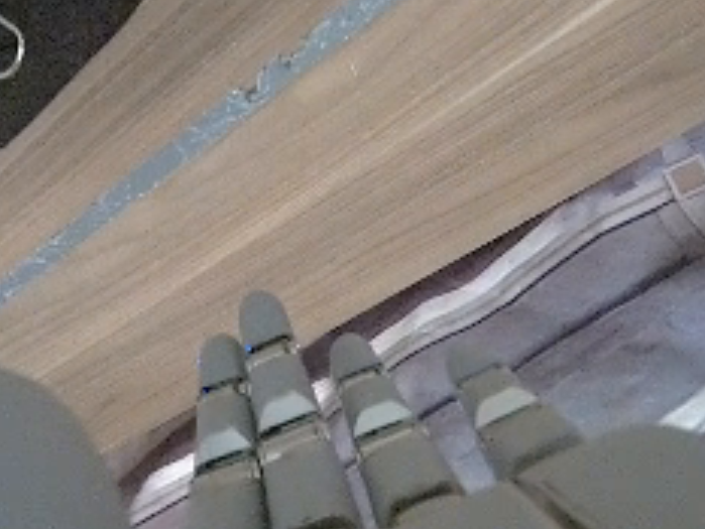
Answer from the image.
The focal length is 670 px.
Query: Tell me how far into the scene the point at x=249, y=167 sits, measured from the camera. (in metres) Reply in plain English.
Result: The depth of the point at x=249, y=167 is 0.405 m.
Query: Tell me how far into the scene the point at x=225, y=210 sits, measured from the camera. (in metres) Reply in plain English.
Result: The depth of the point at x=225, y=210 is 0.427 m.
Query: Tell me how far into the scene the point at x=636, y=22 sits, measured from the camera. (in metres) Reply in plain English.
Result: The depth of the point at x=636, y=22 is 0.429 m.
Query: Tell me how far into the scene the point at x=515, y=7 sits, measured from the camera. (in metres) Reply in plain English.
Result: The depth of the point at x=515, y=7 is 0.386 m.
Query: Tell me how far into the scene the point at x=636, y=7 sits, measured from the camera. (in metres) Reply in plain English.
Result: The depth of the point at x=636, y=7 is 0.419 m.
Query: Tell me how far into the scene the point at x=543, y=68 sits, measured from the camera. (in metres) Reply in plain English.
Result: The depth of the point at x=543, y=68 is 0.429 m.
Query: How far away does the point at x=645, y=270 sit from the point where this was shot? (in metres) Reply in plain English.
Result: From the viewpoint of this photo, the point at x=645, y=270 is 0.526 m away.
